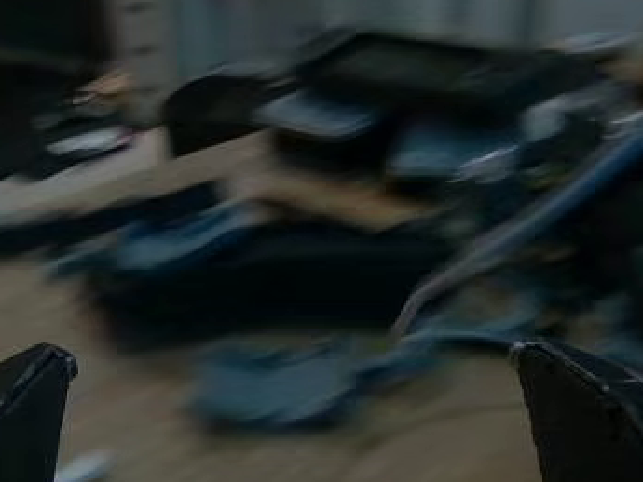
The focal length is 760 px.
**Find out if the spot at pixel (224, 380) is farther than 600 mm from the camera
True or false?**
false

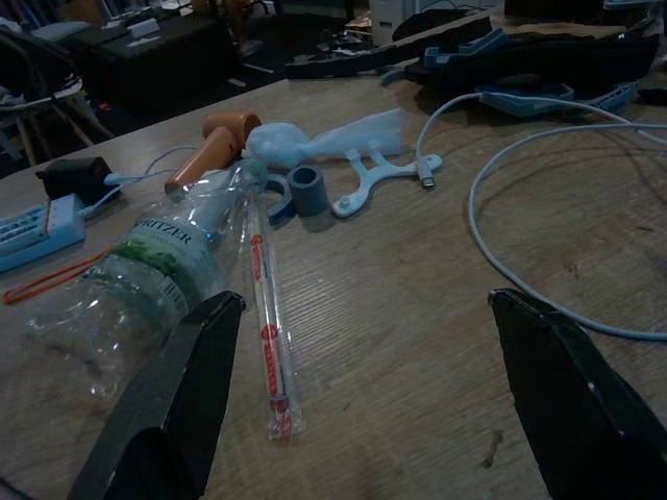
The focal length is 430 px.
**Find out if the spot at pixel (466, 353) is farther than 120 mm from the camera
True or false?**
true

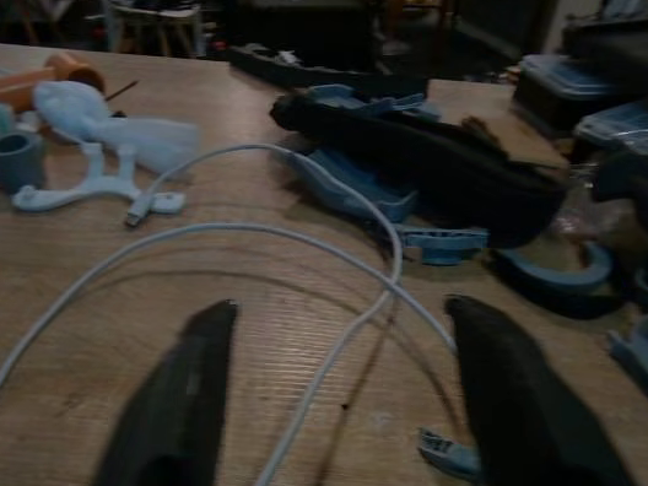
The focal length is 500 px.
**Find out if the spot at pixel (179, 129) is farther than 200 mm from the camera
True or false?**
true

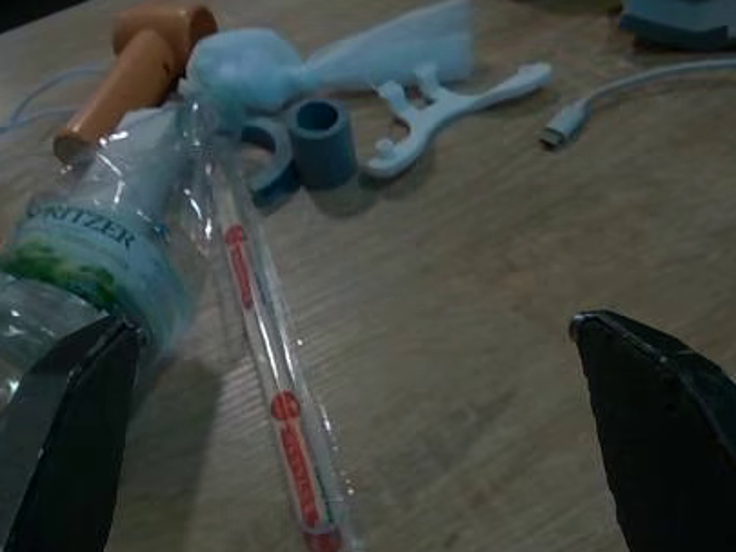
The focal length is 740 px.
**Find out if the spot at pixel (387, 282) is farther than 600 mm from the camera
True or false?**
false

